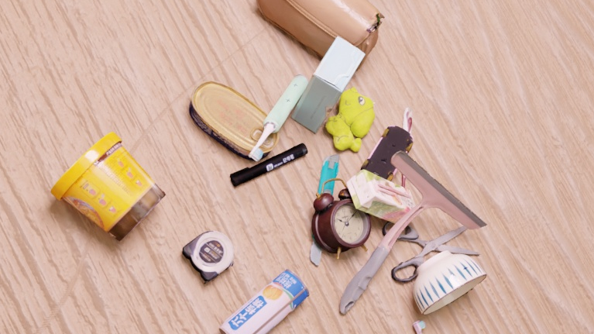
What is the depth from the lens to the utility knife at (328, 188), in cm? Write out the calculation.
Opposite edges: (332, 154), (311, 262)
Physical size across the view ≈ 17.4 cm
Size in the image = √((332 − 311)² + (262 − 154)²) = 110 px
Focal length ≈ 710 px
Distance = focal length × physical size / size in the image = 710 × 17.4 / 110 = 112.3 cm
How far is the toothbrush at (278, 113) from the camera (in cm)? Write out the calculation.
Opposite edges: (302, 75), (252, 159)
Physical size across the view ≈ 14.9 cm
Size in the image = √((302 − 252)² + (159 − 75)²) = 98 px
Distance = focal length × physical size / size in the image = 710 × 14.9 / 98 = 107.9 cm
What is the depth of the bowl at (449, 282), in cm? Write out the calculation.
Opposite edges: (414, 299), (474, 259)
Physical size across the view ≈ 11.3 cm
Size in the image = √((474 − 414)² + (299 − 259)²) = 72 px
Distance = focal length × physical size / size in the image = 710 × 11.3 / 72 = 111.4 cm
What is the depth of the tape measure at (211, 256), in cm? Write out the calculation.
Opposite edges: (192, 267), (230, 239)
Physical size across the view ≈ 6.8 cm
Size in the image = √((230 − 192)² + (267 − 239)²) = 47 px
Distance = focal length × physical size / size in the image = 710 × 6.8 / 47 = 102.7 cm
